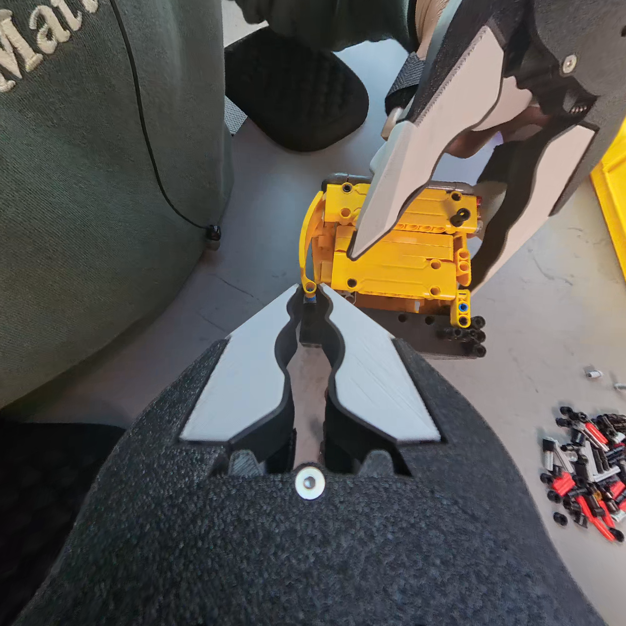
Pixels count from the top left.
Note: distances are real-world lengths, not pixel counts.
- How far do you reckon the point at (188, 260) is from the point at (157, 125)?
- about 95 mm
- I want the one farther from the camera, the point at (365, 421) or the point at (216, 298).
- the point at (216, 298)
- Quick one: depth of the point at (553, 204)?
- about 143 mm
